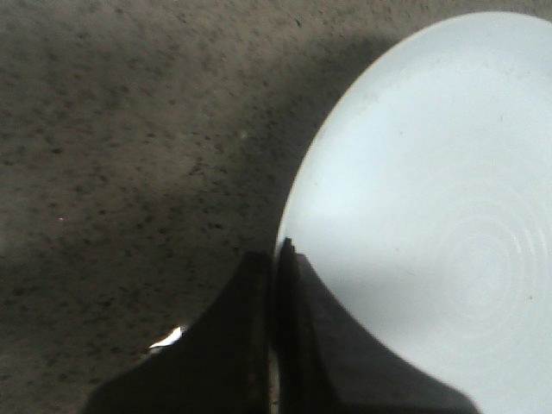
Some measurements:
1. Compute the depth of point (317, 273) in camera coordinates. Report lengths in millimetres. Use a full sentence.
Point (317, 273) has a depth from the camera of 155 millimetres.
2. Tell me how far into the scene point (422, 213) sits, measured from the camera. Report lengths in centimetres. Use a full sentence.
Along the camera's viewing axis, point (422, 213) is 17.2 centimetres out.
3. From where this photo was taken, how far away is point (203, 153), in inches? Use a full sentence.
Along the camera's viewing axis, point (203, 153) is 6.4 inches out.
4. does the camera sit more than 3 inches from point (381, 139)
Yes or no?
Yes.
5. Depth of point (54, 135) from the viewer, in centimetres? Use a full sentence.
From the viewpoint of this photo, point (54, 135) is 14.1 centimetres away.
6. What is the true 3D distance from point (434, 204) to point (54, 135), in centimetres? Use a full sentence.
The actual distance between point (434, 204) and point (54, 135) is close to 14.4 centimetres.
